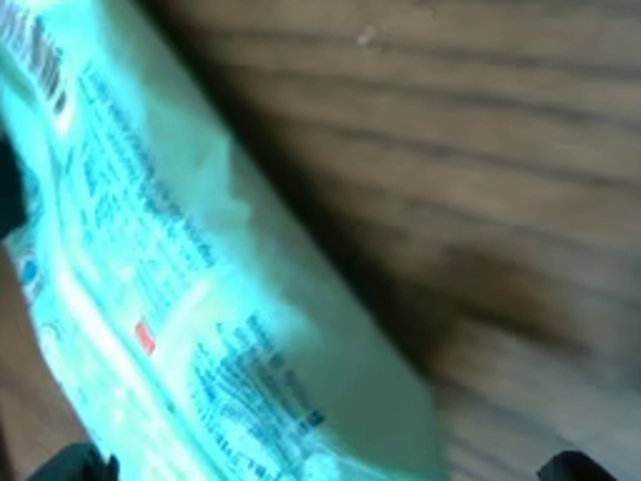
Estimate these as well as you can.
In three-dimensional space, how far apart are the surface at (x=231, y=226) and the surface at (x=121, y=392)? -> About 42 mm.
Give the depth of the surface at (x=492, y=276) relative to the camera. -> It's about 115 mm away.
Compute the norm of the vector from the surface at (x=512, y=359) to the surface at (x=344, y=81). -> About 48 mm apart.
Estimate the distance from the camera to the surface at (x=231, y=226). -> Approximately 121 mm.
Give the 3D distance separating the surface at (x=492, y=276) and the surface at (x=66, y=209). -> Somewhere around 76 mm.
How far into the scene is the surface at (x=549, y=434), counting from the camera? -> Depth: 116 mm.
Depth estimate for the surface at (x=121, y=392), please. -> The depth is 143 mm.
